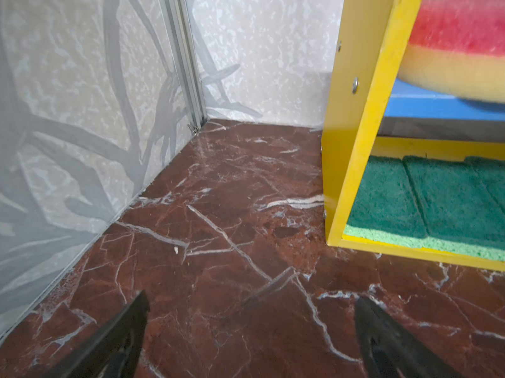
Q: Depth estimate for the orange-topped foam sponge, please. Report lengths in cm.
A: 10.3 cm
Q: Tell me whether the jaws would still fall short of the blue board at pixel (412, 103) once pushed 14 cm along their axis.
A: No
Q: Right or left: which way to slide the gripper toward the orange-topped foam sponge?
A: Right
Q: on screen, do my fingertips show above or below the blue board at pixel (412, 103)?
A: Below
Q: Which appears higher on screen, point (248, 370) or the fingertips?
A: The fingertips
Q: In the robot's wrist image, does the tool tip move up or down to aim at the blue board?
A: Up
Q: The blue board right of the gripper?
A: Yes
